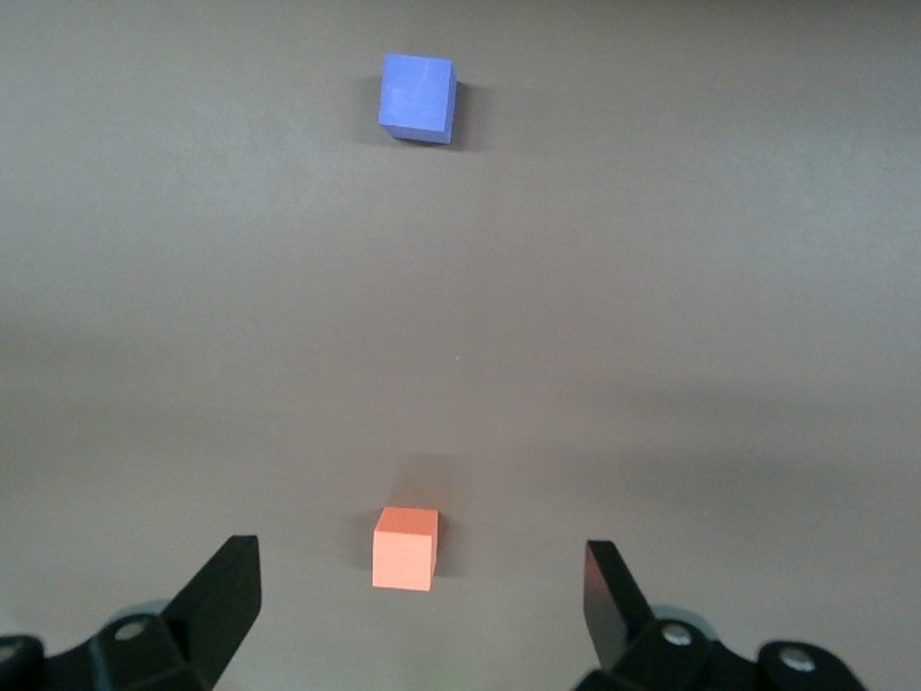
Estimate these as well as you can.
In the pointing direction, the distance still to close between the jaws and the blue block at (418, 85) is 0.356 m.
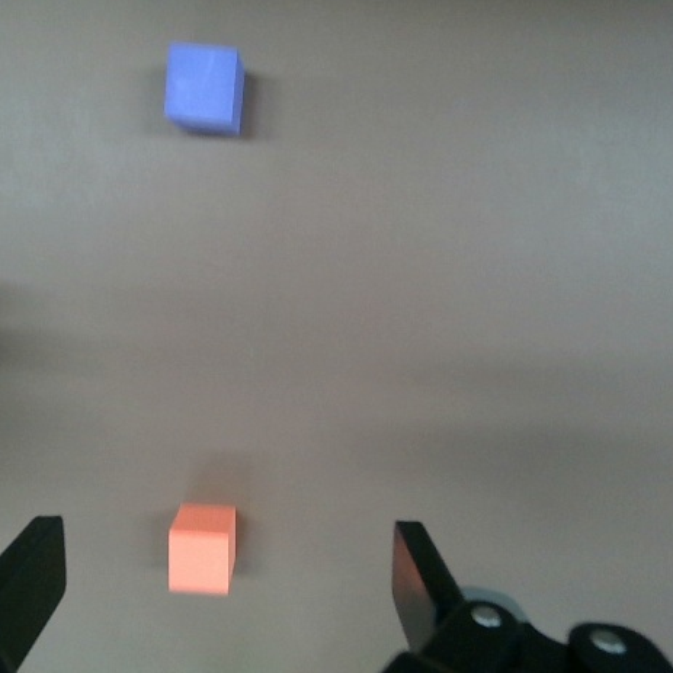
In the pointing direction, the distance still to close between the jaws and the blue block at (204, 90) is 0.349 m.
